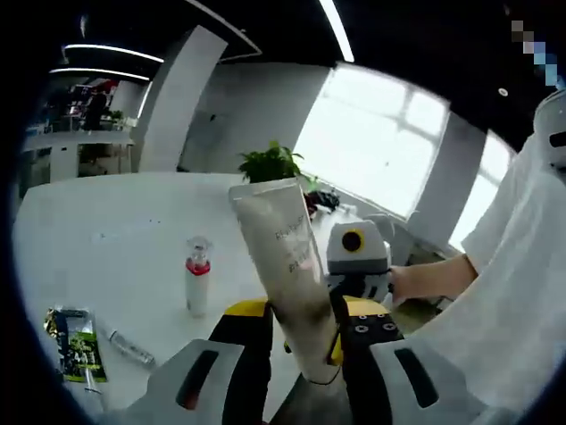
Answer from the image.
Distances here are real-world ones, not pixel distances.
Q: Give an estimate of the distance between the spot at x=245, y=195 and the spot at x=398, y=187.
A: About 2.33 meters.
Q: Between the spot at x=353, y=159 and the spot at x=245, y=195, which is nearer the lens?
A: The spot at x=245, y=195.
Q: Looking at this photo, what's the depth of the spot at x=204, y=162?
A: About 3.03 meters.
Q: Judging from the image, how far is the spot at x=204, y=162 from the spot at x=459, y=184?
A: About 3.77 meters.
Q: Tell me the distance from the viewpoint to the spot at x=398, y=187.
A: About 1.93 meters.
